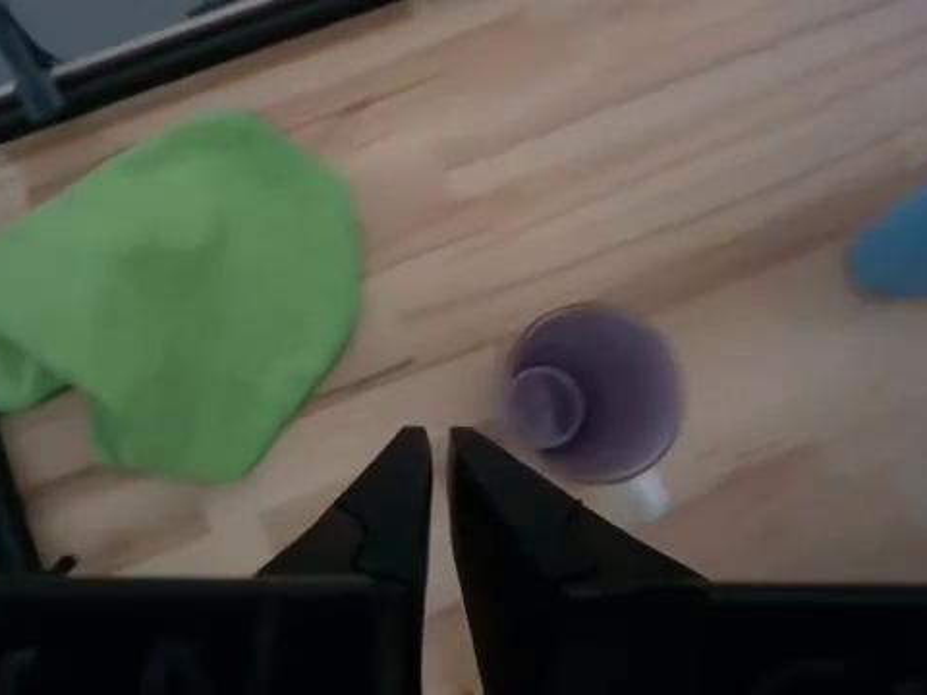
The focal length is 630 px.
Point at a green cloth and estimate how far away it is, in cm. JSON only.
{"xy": [163, 292], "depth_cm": 37.8}
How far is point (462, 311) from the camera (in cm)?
40.7
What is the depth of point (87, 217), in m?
0.38
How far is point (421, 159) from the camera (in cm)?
42.3
